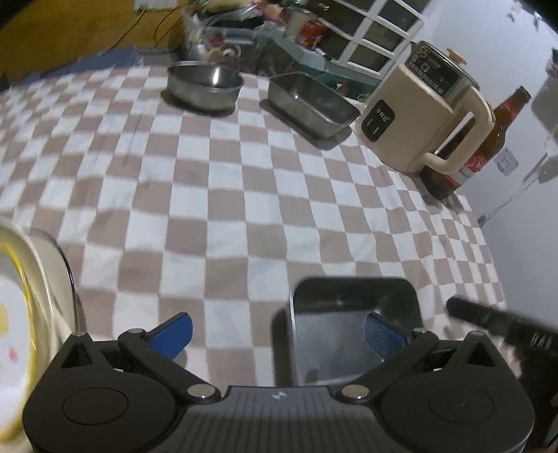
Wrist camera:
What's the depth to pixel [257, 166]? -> 0.302 m or so.
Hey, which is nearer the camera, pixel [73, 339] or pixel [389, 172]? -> Should be pixel [73, 339].
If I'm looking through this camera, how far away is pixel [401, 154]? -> The depth is 0.384 m.
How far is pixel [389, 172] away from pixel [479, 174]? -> Just about 0.365 m.
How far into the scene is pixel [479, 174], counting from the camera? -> Somewhere near 0.524 m.
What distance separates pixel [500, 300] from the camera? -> Close to 0.357 m.
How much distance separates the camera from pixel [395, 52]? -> 0.633 m, roughly.
